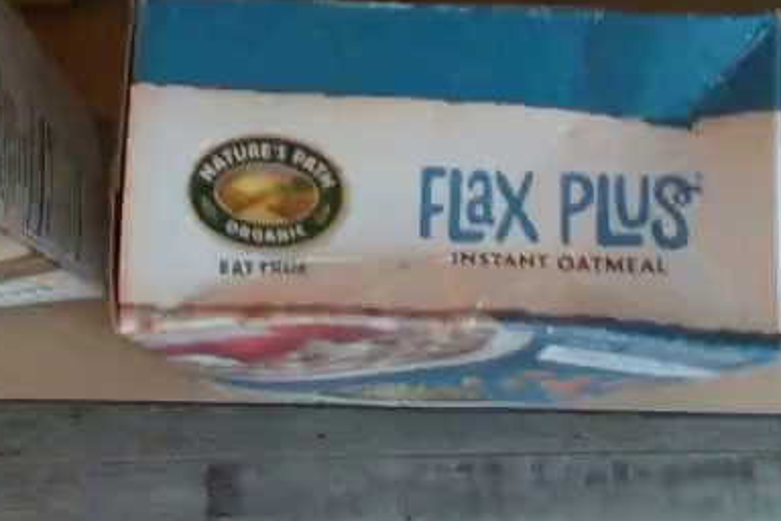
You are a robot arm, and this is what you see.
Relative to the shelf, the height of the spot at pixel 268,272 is 20.0 centimeters.
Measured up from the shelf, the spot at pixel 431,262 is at 19.9 centimeters.
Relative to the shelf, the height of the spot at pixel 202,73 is 20.2 centimeters.
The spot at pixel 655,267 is 20.1 centimeters above the shelf.
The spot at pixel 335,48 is 20.1 centimeters above the shelf.
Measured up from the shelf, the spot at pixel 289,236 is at 20.0 centimeters.
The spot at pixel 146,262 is 20.3 centimeters above the shelf.
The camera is 42.8 centimeters above the shelf.
